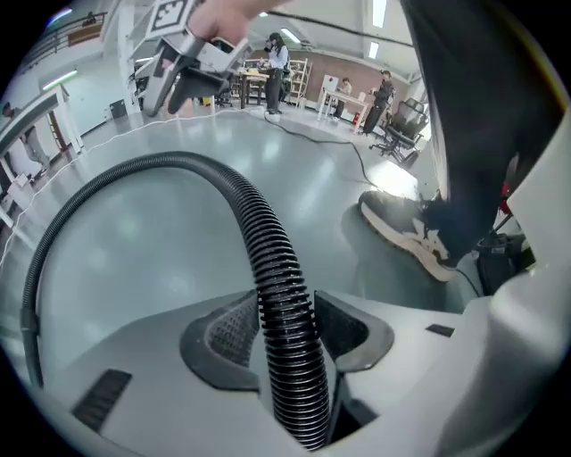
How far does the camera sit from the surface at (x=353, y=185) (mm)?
Approximately 352 mm
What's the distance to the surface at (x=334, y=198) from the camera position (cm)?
Approximately 29 cm
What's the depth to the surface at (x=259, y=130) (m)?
Approximately 0.48 m
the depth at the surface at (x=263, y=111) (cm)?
Approximately 65 cm
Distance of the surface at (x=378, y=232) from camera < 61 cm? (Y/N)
Y
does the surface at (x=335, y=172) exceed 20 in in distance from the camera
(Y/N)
N
